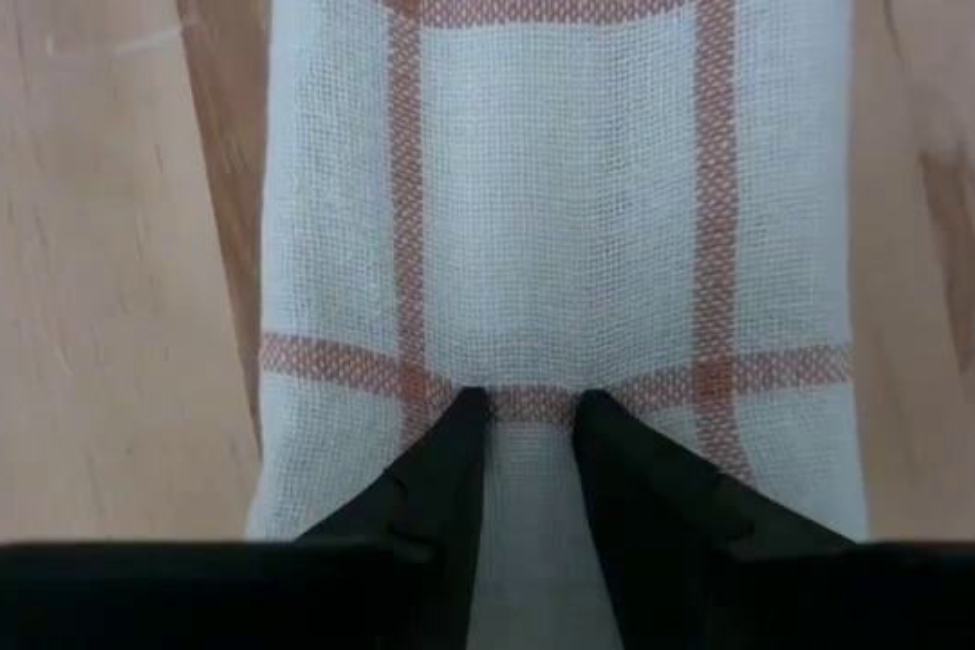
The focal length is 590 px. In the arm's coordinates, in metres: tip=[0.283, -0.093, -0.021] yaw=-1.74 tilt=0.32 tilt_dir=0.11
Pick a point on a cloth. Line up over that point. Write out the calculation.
Cloth: at (555, 186)
Where the gripper would land: (539, 432)
Error right in the image ≈ 0.003 m
Error up in the image ≈ 0.045 m
Image right, in the arm's axes = (cos(yaw), sin(yaw)) = (cos(-1.74), sin(-1.74)) = (-0.168, -0.986)
Image up, in the arm's axes = (-sin(yaw), cos(yaw)) = (0.986, -0.168)
Move = error right * image right + error up * image up = 0.003 * (-0.168, -0.986) + 0.045 * (0.986, -0.168) = (0.044, -0.011) m
Goal = tip + move = (0.283, -0.093) + (0.044, -0.011) = (0.327, -0.104) m
Distance to move = sqrt(0.044^2 + (-0.011)^2) = 0.045 m
Lined up already (within 0.02 m)? 0.045 >= 0.02, so no
